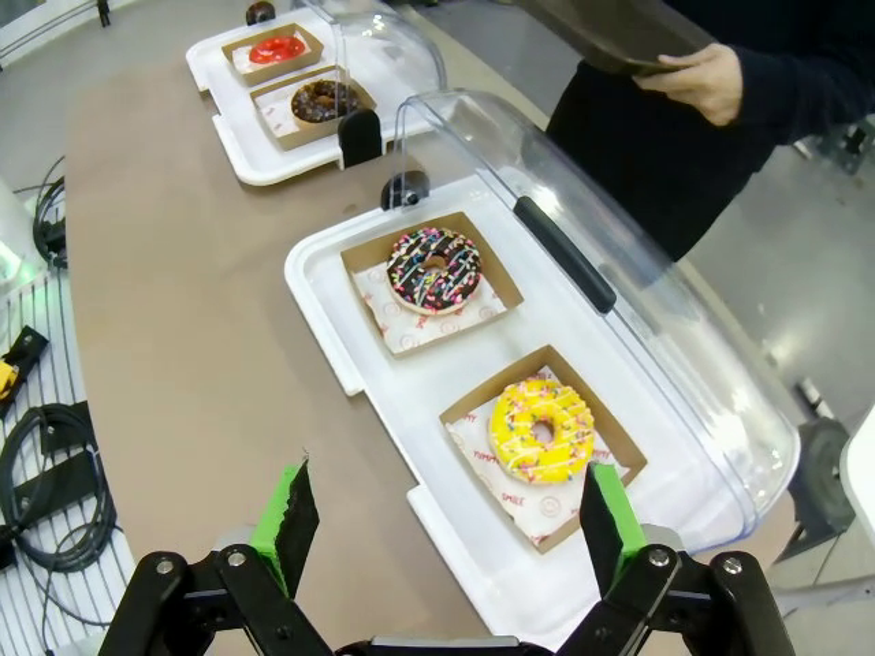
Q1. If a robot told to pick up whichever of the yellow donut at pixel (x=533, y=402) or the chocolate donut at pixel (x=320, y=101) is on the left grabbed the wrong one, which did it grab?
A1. The yellow donut

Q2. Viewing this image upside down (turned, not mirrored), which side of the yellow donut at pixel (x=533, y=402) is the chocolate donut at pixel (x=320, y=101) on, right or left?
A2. Right

